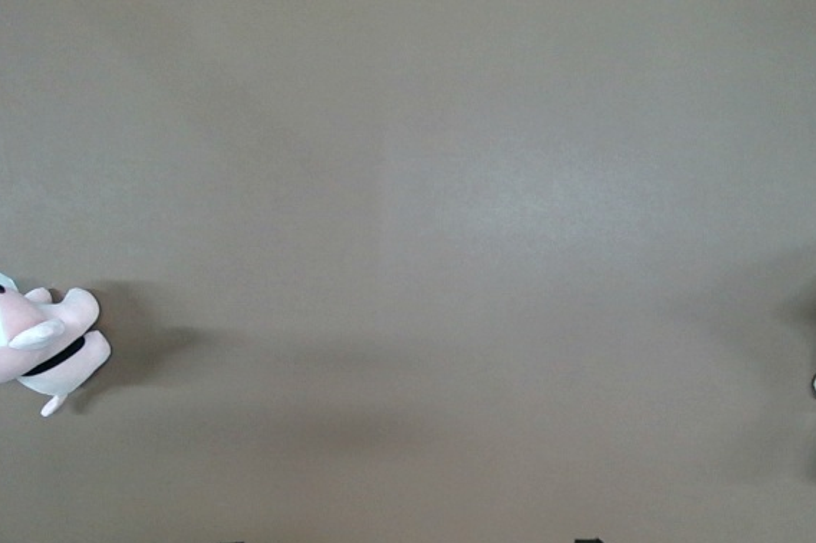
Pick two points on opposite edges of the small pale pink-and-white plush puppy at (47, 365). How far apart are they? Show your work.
Actual size ≈ 14.3 cm
Endpoints: (47, 290), (47, 415)
Size in pixels = 415 − 290 = 125 px
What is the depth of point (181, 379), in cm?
66.0
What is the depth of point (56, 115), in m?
0.61
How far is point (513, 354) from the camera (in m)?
0.66
